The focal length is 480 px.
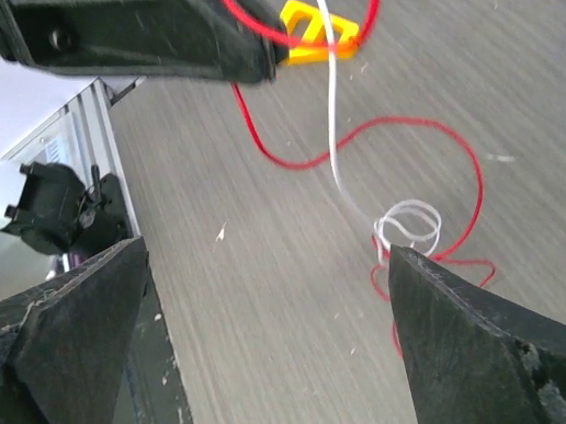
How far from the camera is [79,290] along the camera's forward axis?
101mm

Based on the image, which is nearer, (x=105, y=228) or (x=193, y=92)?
(x=105, y=228)

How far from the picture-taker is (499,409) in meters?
0.079

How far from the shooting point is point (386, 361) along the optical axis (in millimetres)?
402

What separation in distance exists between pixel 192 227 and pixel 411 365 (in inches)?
17.82

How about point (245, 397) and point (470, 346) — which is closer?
point (470, 346)

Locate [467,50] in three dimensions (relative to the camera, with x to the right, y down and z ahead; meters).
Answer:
(0.188, -0.164, 0.478)

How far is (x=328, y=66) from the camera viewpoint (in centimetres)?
55.6

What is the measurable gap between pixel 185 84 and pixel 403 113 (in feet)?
1.068

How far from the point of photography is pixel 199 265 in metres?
0.530

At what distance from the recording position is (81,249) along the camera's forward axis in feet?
1.810

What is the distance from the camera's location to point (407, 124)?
18.82 inches

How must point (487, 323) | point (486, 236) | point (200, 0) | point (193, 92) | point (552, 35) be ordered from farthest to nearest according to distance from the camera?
1. point (193, 92)
2. point (552, 35)
3. point (486, 236)
4. point (200, 0)
5. point (487, 323)

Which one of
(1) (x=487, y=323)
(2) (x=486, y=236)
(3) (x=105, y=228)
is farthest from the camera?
(3) (x=105, y=228)

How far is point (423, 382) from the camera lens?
0.385 feet

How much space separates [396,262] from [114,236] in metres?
0.498

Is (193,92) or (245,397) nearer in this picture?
(245,397)

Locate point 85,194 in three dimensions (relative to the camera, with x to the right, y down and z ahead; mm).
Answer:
(-243, -22, 577)

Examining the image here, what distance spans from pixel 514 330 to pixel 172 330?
1.553 ft

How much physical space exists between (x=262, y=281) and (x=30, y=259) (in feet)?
1.274

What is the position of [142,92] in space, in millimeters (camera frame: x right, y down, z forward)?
(-212, -180, 704)

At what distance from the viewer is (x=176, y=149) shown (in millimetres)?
621

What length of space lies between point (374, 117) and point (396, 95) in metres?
0.032
